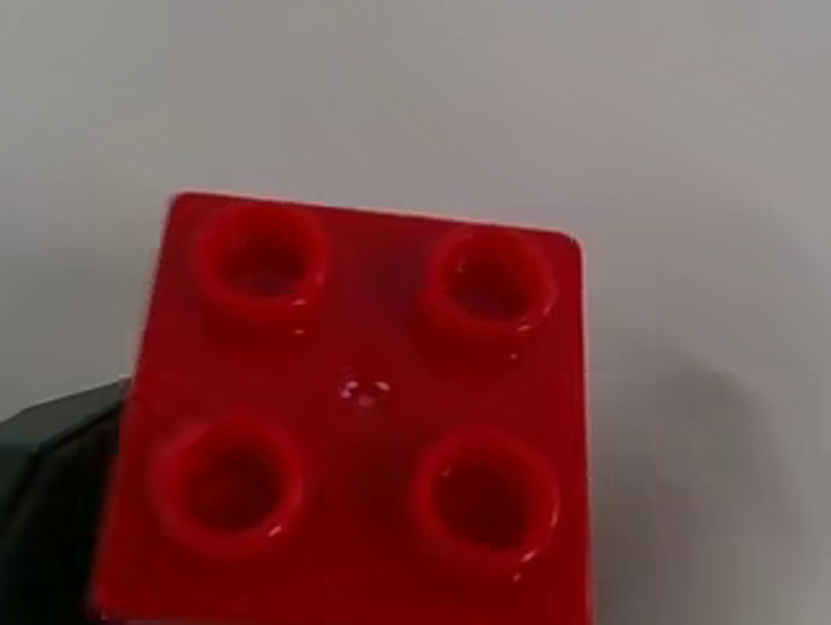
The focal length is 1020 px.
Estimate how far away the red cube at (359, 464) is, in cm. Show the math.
Real size ~ 3.5 cm
Opposite edges: (119, 439), (586, 488)
Size in pixels = sqrt((586 - 119)**2 + (488 - 439)**2) = 470 px
Depth = focal length * real size / size in pixels = 1020 * 3.5 / 470 = 7.6 cm
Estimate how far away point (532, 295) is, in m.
0.084
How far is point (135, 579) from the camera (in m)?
0.069
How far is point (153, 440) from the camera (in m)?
0.074
